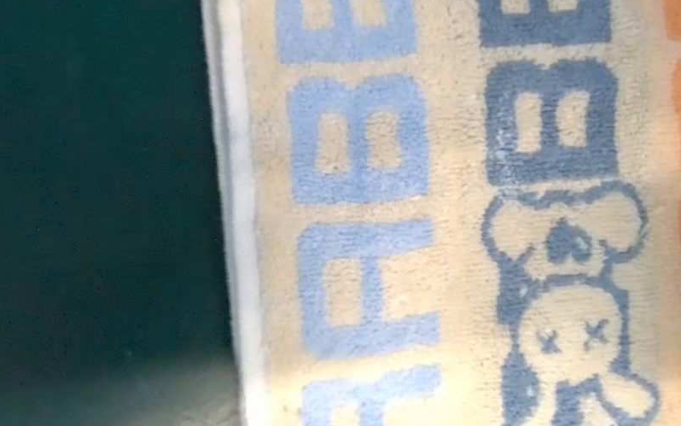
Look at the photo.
<question>distance from the point at x=437, y=47 to the point at x=245, y=397 in inches?</question>
<answer>4.2 inches</answer>
<question>How far back from the lens is the point at x=218, y=189 in inches?</question>
<answer>6.5 inches</answer>
<question>Work out how far the point at x=596, y=254 is from the point at x=68, y=268. [inches]</question>
<answer>6.1 inches</answer>
<question>What is the depth value of the point at x=596, y=254 in inches?</question>
<answer>7.0 inches</answer>
<question>The point at x=68, y=268: more than 5 inches from the lens or not? (yes/no)</question>
<answer>yes</answer>
<question>i need the depth for the point at x=245, y=397
[inches]</question>
<answer>6.5 inches</answer>
